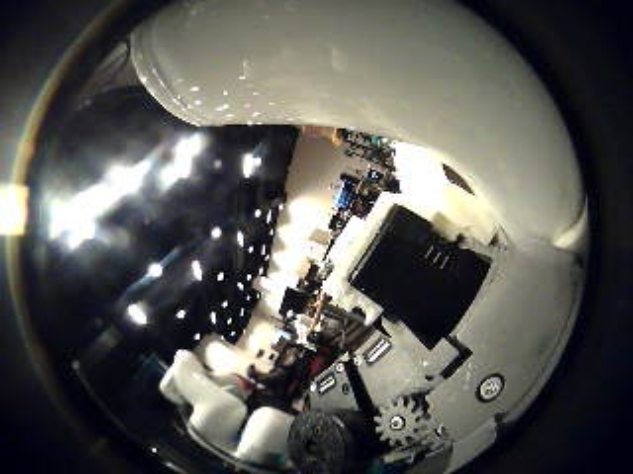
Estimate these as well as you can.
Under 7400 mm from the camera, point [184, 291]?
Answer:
Yes
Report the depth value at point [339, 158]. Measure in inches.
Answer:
About 197.8 in
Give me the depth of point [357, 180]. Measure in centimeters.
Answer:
About 426.9 cm
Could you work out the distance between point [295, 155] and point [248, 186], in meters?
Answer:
About 2.612 m
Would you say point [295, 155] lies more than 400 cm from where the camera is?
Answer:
Yes
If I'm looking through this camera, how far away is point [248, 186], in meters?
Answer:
About 4.188 m
